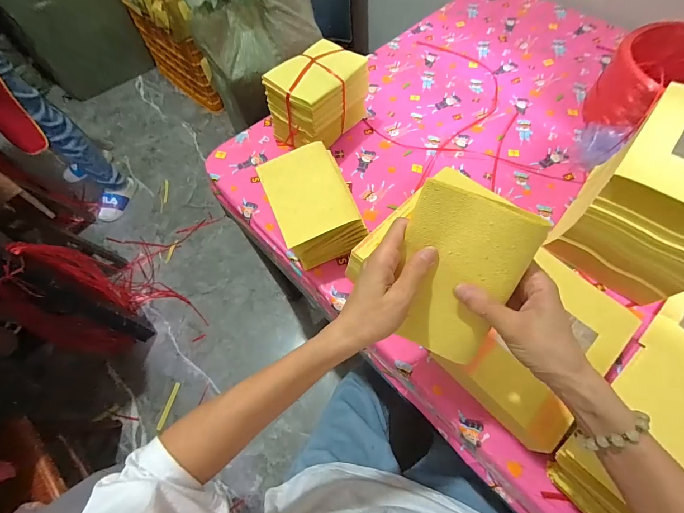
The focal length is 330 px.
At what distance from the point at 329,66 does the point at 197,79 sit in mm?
1396

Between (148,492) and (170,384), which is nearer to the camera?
(148,492)

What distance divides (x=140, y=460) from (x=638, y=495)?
40.2 centimetres

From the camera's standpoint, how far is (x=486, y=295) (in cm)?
27.7

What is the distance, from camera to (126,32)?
175.7 centimetres

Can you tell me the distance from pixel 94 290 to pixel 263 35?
0.850 meters

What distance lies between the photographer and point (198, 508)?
0.923 feet

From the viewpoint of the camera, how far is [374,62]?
788mm

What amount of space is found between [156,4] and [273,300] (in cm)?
130.2

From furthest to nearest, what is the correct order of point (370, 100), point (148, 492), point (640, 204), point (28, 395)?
point (28, 395)
point (370, 100)
point (640, 204)
point (148, 492)

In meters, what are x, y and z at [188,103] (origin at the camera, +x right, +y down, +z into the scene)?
(-0.860, -0.860, 1.840)

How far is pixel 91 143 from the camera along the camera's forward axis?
4.376 ft

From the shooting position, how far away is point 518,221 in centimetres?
25.8

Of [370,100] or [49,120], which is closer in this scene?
[370,100]

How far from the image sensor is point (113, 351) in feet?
3.768

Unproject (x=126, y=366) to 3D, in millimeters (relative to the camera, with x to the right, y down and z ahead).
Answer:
(-777, 396, 1183)

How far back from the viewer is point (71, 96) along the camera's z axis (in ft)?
5.740

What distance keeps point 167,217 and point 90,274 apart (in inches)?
21.52

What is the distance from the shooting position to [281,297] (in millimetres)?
1303

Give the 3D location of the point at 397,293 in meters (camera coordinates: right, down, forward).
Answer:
(0.047, 0.032, 0.280)

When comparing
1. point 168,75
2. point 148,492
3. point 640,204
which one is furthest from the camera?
point 168,75

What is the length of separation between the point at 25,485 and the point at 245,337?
2.233ft
